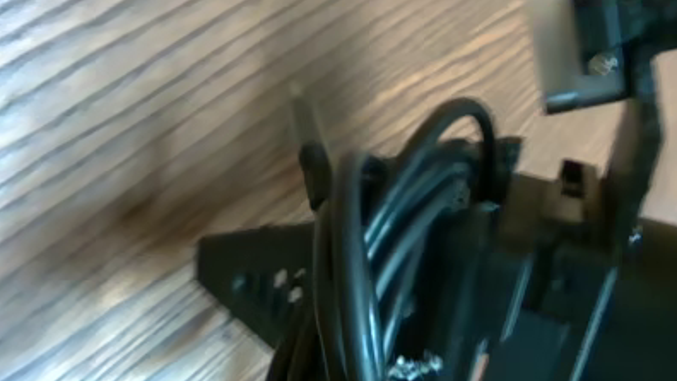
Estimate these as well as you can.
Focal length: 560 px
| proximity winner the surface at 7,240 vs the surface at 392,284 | The surface at 392,284 |
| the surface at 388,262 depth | 12cm |
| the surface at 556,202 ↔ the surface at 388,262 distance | 6cm |
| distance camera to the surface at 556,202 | 15cm |
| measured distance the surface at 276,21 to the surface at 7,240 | 13cm |
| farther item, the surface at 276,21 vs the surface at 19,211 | The surface at 276,21 |
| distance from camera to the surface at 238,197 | 22cm |
